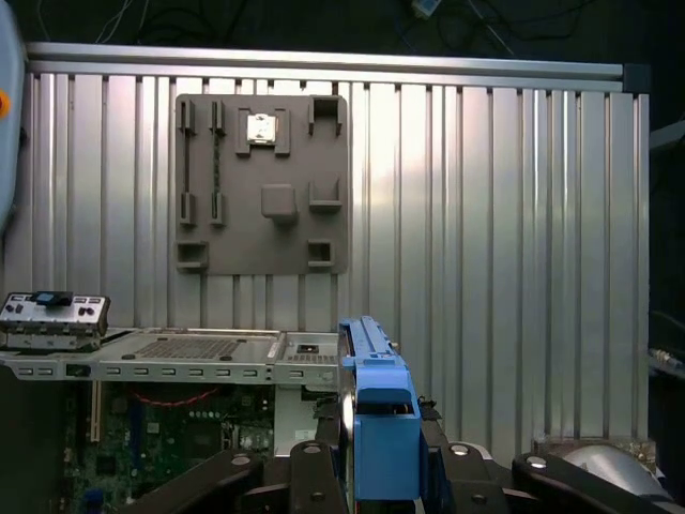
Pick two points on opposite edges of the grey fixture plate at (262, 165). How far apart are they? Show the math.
Actual size ≈ 21.4 cm
Edges: (262, 95), (262, 273)
Size in pixels = 273 − 95 = 178 px
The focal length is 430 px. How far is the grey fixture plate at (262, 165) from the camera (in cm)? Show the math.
Depth = focal length × actual size / size in pixels = 430 × 21.4 / 178 = 51.7 cm
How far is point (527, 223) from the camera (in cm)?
53.9
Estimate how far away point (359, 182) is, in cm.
52.7
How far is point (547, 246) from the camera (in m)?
0.543
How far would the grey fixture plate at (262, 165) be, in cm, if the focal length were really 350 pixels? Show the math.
Depth = focal length × actual size / size in pixels = 350 × 21.4 / 178 = 42.1 cm
